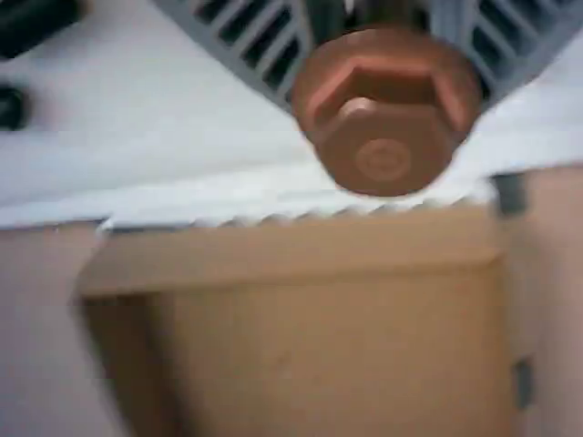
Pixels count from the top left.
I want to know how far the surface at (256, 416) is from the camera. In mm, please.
About 257 mm.
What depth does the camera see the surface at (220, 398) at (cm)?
About 25.9 cm.
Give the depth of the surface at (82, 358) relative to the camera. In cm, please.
About 27.7 cm.
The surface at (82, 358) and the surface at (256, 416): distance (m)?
About 0.123 m.
